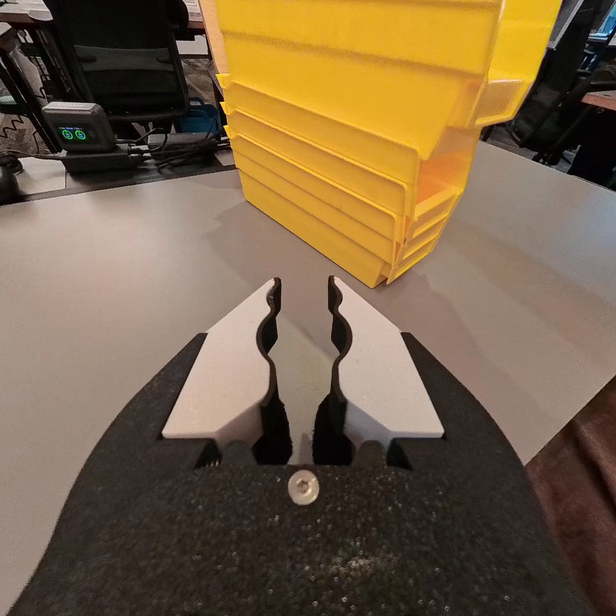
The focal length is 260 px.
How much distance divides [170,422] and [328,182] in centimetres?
25.1

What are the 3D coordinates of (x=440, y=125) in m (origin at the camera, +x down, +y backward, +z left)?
(-0.118, -0.168, -0.086)

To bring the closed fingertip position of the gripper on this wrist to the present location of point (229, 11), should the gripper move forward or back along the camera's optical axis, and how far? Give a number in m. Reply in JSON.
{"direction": "forward", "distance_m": 0.086}

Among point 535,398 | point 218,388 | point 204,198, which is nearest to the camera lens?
point 218,388

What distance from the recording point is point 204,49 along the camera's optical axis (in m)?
3.407

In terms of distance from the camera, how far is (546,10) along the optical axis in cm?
17.4

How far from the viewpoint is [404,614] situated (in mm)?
37

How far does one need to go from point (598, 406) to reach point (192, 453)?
15.33 inches

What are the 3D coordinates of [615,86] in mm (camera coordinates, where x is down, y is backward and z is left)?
(-1129, -1317, -1567)

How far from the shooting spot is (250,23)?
0.230 m

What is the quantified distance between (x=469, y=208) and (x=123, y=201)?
56.9cm

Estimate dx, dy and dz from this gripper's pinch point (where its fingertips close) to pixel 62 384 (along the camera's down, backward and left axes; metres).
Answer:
(0.077, -0.061, 0.203)

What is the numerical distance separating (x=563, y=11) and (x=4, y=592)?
7.454 ft

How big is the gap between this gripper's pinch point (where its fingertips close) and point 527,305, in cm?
30.3

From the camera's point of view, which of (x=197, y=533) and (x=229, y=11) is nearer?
(x=197, y=533)

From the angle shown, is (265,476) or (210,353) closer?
(265,476)

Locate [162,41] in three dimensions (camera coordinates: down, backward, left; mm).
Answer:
(-1303, -1264, 710)

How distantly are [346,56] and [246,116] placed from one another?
6.06 inches

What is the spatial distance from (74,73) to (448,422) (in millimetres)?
1964

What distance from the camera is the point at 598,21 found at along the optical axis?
2484 mm

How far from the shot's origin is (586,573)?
0.644 ft

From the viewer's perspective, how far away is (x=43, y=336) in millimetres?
241

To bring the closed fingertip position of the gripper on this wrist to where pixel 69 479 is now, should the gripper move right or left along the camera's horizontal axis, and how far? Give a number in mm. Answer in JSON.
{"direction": "left", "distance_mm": 160}

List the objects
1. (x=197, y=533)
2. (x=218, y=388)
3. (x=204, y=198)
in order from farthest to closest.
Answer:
(x=204, y=198) → (x=218, y=388) → (x=197, y=533)

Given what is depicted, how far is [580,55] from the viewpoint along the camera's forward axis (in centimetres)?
131.9

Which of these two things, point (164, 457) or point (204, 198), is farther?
point (204, 198)

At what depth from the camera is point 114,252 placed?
12.69 inches
